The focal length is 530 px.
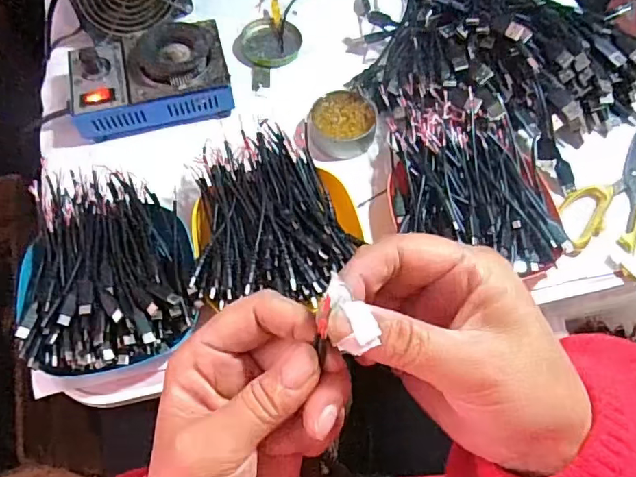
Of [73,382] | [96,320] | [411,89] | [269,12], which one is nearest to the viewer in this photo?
[96,320]

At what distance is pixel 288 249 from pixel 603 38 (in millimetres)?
365

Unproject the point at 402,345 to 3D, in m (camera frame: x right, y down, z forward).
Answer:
(0.032, 0.040, 0.199)

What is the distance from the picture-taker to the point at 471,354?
200mm

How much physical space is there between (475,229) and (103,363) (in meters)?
0.300

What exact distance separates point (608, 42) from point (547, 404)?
0.424m

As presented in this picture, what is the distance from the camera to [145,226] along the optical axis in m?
0.436

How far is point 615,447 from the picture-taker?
0.687 feet

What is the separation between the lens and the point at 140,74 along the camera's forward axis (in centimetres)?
49.8

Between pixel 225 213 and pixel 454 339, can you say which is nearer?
pixel 454 339

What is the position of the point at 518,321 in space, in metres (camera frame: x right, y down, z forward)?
(0.081, 0.034, 0.215)

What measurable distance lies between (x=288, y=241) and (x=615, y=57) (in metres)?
0.351

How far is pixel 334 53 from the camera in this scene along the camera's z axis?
0.578 meters

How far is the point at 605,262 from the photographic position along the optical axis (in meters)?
0.455

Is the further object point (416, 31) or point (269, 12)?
point (269, 12)

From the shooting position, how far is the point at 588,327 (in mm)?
648

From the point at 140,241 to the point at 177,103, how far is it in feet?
0.500

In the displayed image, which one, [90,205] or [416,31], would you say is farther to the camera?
[416,31]

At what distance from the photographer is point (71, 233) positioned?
1.371 ft

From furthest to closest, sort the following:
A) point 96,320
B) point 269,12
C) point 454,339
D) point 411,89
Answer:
point 269,12
point 411,89
point 96,320
point 454,339

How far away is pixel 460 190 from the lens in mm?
433

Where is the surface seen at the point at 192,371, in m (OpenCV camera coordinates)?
(-0.054, 0.057, 0.225)

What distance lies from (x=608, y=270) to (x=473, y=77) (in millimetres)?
203
